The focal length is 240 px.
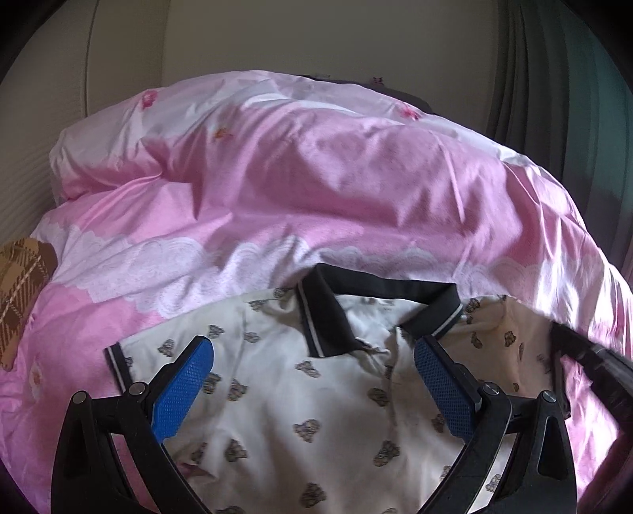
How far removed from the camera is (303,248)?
28.1 cm

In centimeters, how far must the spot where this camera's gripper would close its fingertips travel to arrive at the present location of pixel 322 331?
9.9

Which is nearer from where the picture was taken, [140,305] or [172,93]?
[140,305]

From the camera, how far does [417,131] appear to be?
31.6 cm

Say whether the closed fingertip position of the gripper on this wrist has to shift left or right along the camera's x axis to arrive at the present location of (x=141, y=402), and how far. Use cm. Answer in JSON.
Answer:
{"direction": "left", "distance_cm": 5.6}

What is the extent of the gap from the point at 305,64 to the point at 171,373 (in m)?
2.15

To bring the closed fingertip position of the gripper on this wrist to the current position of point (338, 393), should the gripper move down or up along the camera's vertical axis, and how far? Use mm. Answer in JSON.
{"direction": "down", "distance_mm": 69}

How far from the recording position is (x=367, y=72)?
4.808 feet

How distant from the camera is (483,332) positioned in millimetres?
227

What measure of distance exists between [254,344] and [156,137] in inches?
17.37

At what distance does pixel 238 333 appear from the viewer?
22.4 centimetres

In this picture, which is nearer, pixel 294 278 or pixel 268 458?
pixel 268 458

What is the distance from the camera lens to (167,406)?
0.06m

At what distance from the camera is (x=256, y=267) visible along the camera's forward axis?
10.90 inches

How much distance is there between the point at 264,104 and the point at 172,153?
194mm

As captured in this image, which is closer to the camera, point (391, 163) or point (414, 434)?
point (414, 434)

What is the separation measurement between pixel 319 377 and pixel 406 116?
19.13 inches

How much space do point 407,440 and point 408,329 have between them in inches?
4.62

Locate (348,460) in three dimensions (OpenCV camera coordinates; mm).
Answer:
(26, 142, 137)

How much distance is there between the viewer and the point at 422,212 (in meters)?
0.29

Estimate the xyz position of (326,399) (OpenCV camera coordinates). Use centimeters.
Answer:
(1.1, 10.6, 17.6)

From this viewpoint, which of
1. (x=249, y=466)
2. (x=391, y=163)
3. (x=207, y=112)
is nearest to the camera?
(x=249, y=466)

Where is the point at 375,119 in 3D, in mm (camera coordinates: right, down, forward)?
(103, -245, 339)

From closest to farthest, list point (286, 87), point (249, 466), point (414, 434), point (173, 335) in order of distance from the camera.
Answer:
point (249, 466) < point (414, 434) < point (173, 335) < point (286, 87)

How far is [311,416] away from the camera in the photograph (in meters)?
0.16

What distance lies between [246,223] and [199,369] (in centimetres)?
26.1

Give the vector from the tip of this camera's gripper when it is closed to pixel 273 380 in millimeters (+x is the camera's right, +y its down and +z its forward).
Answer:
(-32, 56, 50)
